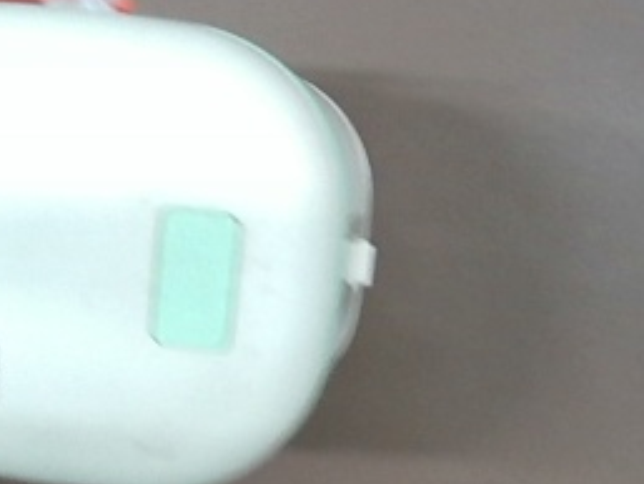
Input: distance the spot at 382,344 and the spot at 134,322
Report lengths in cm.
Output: About 19.8 centimeters, straight-line.
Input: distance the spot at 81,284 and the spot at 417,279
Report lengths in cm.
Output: About 20.9 centimeters, straight-line.
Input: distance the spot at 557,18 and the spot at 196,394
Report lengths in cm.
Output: About 26.3 centimeters, straight-line.
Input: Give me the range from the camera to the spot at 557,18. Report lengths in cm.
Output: Close to 46.2 centimeters.
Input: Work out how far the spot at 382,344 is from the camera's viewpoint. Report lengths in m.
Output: Looks like 0.487 meters.
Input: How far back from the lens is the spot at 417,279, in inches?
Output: It's about 19.0 inches away.
